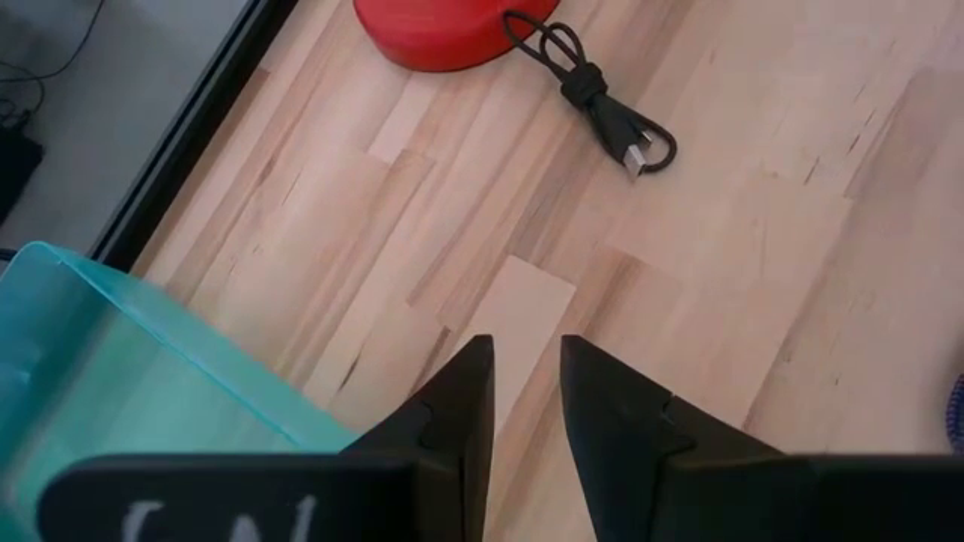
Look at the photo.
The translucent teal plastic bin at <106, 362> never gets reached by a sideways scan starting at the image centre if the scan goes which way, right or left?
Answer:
right
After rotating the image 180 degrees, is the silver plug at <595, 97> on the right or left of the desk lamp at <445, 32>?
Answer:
left
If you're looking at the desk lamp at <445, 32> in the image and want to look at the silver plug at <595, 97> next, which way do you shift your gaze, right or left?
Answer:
right
